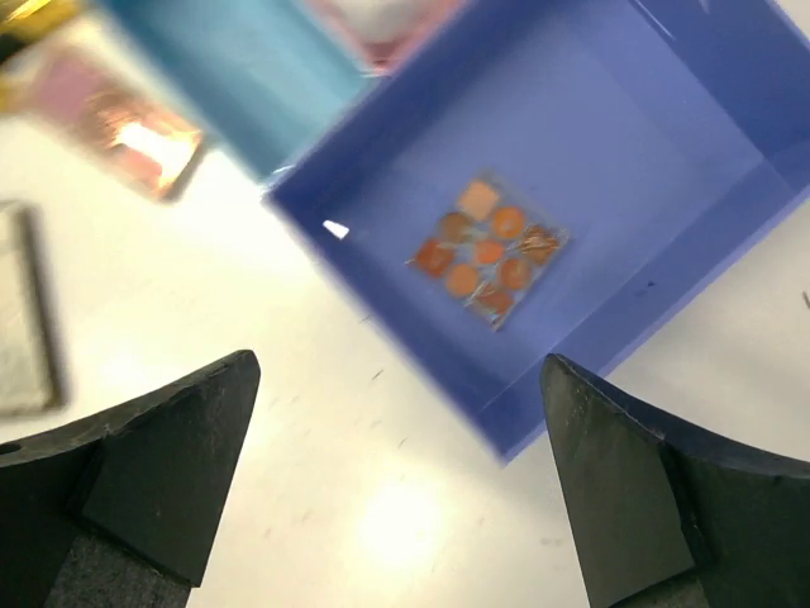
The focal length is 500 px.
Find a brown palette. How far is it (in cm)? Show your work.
Position in the image: (487, 250)
Edges: (452, 297), (522, 205)
Apparent size = √((522 - 452)² + (297 - 205)²) = 116 px
Physical size ≈ 6.6 cm
Depth = focal length × physical size / apparent size = 500 × 6.6 / 116 = 28.4 cm
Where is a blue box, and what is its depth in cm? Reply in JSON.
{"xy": [648, 120], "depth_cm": 28.2}
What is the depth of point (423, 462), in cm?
30.4
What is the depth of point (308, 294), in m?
0.300
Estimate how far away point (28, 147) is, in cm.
30.0
